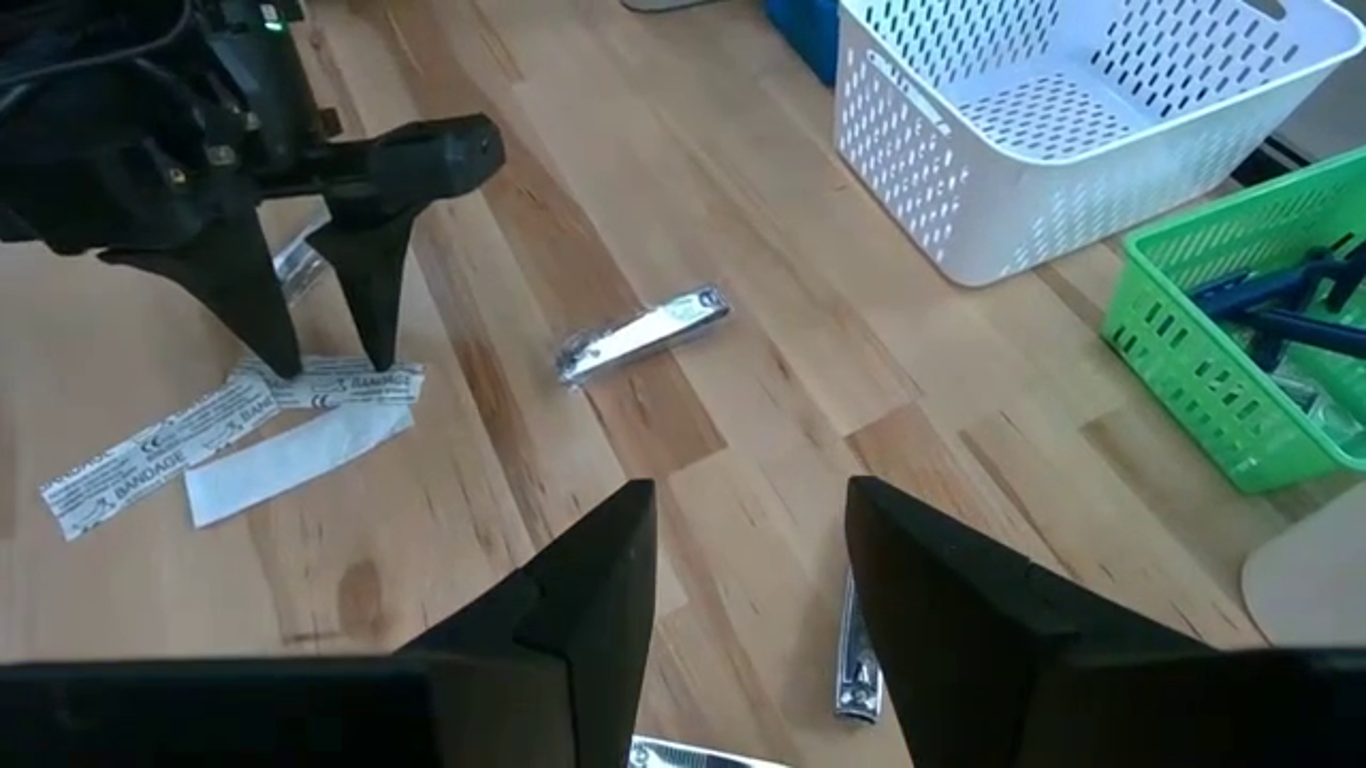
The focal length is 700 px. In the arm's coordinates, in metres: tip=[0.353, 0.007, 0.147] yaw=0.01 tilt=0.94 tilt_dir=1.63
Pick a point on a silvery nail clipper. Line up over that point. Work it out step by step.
Silvery nail clipper: at (856, 668)
Spot straight below the gripper: (754, 685)
Error right in the picture ≈ 0.035 m
Error up in the picture ≈ 0.004 m
Picture right, in the arm's axes = (cos(yaw), sin(yaw)) = (cos(0.01), sin(0.01)) = (1.000, 0.010)
Picture up, in the arm's axes = (-sin(yaw), cos(yaw)) = (-0.010, 1.000)
Move = error right * picture right + error up * picture up = 0.035 * (1.000, 0.010) + 0.004 * (-0.010, 1.000) = (0.035, 0.004) m
Target = tip + move = (0.353, 0.007) + (0.035, 0.004) = (0.388, 0.011) m
Length of the move = sqrt(0.035^2 + 0.004^2) = 0.035 m
Already lined up (within 0.02 m)? 0.035 >= 0.02, so no
